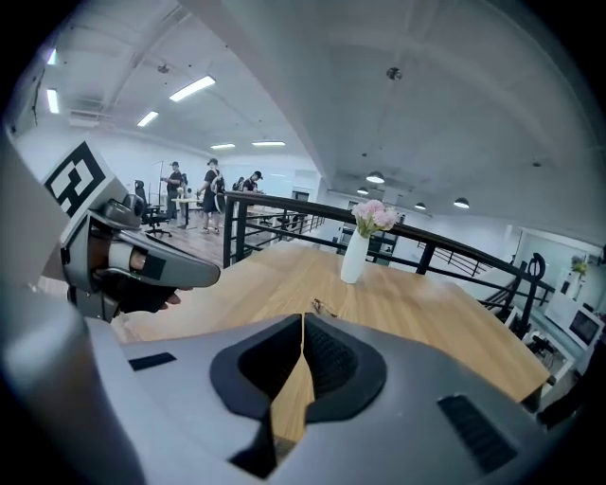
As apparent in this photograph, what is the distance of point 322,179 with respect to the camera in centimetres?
508.5

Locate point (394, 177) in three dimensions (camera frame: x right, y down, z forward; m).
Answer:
(3.512, -2.582, 4.754)

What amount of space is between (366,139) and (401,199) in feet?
11.308

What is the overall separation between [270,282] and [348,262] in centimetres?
27.7

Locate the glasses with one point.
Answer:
(322,308)

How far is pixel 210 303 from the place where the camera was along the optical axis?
0.276m

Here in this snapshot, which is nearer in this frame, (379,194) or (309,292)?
(309,292)

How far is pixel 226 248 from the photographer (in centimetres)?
121.2

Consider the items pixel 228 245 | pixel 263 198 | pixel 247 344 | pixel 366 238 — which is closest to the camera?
pixel 247 344

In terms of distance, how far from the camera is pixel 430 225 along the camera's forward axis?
496.4cm

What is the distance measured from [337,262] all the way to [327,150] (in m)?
3.596

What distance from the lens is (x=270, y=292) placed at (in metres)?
0.371

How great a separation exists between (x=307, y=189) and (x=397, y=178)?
3.589 m

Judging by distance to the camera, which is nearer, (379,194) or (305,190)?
(305,190)

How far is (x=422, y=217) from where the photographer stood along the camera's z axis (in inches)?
210.04

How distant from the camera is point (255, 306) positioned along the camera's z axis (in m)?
0.306

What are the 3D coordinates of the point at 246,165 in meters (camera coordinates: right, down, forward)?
(-2.348, -3.186, 5.148)

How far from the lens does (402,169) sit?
4.013 metres
